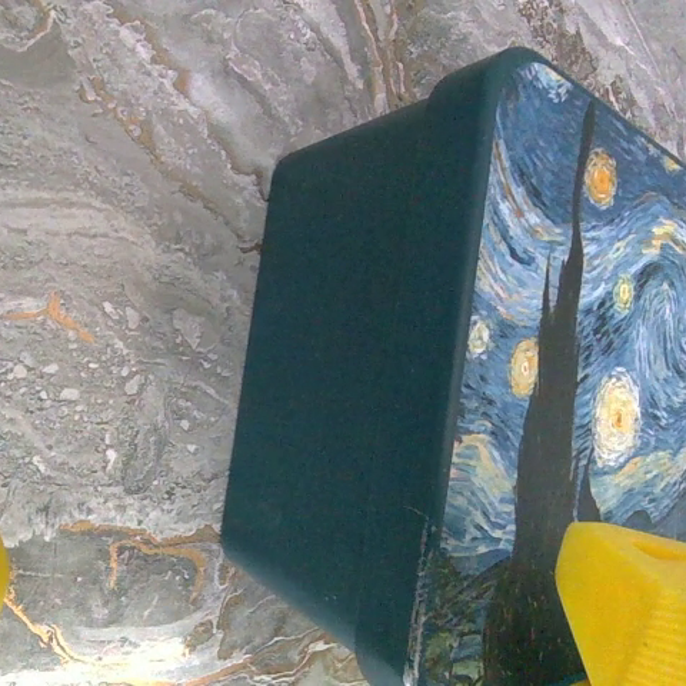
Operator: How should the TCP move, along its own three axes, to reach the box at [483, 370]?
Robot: 3.6 cm to the right, 2.4 cm up and 2.0 cm forward.
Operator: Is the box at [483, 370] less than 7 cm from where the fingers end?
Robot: Yep.
